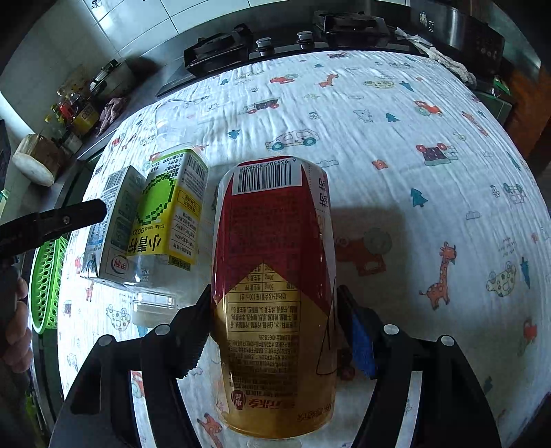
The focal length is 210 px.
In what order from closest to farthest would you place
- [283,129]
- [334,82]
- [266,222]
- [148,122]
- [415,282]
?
[266,222] < [415,282] < [283,129] < [334,82] < [148,122]

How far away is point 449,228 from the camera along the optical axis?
0.13 meters

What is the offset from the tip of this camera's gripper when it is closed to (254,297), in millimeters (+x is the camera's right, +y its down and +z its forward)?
(-9, -12, -48)

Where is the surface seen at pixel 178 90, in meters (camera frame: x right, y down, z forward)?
(-0.233, -0.347, 0.385)

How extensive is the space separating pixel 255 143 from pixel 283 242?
16.2 centimetres

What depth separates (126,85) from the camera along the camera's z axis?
581mm

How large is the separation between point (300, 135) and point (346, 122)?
54 mm

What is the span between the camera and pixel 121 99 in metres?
0.51

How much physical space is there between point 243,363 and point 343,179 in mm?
155

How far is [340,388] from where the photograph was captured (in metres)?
0.11

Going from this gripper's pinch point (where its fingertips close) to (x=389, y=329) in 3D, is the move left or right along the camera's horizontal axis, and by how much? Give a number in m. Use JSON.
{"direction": "right", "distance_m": 0.043}

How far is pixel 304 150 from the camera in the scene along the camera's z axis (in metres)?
0.19

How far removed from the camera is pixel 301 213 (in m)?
0.09

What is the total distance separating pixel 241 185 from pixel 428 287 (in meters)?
0.14

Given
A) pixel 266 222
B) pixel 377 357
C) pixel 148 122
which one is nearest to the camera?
pixel 377 357

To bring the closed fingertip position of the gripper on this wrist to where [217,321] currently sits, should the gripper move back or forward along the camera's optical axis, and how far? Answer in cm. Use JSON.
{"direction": "back", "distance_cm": 4.5}

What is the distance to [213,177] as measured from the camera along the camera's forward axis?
0.675ft

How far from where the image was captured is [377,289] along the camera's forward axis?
13.0 centimetres

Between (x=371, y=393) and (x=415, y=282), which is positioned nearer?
(x=371, y=393)

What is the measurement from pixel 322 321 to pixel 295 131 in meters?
0.19

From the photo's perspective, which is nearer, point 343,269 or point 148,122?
point 343,269

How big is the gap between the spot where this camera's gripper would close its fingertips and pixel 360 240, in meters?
0.07

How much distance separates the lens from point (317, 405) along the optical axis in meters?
0.07

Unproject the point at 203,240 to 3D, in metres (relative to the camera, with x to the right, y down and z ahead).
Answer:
(-0.063, 0.005, 0.178)

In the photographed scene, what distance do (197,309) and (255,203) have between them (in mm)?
55

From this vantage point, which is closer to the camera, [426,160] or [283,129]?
[426,160]

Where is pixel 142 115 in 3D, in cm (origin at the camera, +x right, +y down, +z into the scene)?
(-30.9, -27.7, 36.5)
